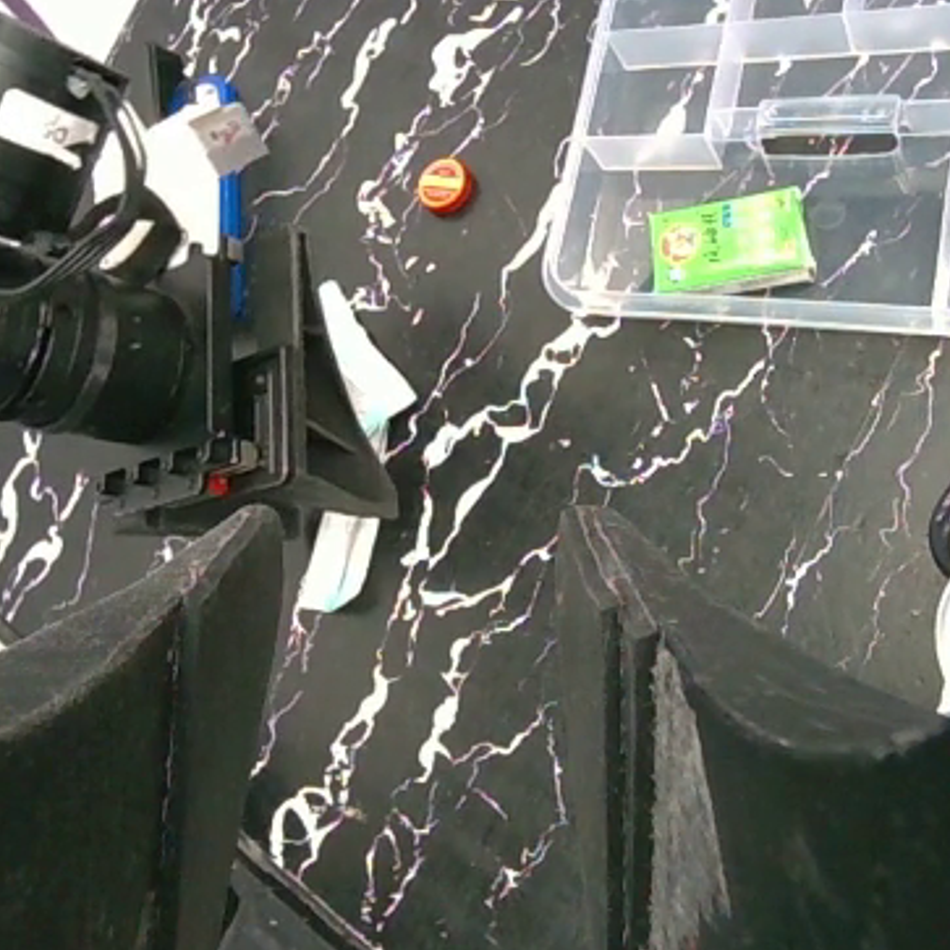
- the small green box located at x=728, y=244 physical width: 3 centimeters
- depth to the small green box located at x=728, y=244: 38 centimeters
